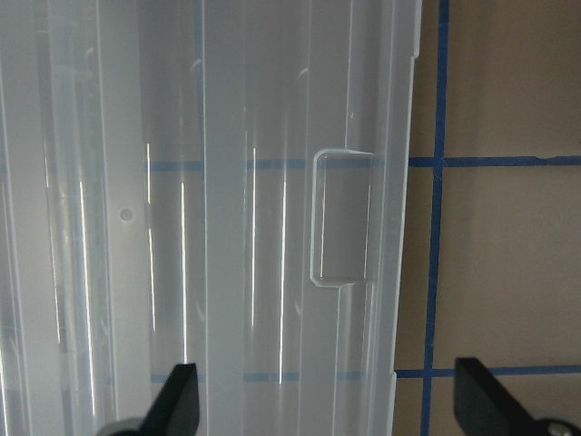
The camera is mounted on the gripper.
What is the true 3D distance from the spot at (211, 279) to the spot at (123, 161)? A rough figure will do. Roughly 15 cm.
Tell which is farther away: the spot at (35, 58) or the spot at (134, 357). The spot at (134, 357).
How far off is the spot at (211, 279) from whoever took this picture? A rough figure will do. Roughly 45 cm.
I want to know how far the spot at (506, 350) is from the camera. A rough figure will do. Roughly 48 cm.
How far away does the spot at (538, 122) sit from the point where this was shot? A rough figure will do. Roughly 44 cm.
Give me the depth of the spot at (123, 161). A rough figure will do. Roughly 43 cm.
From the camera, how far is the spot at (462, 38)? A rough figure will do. Roughly 42 cm.
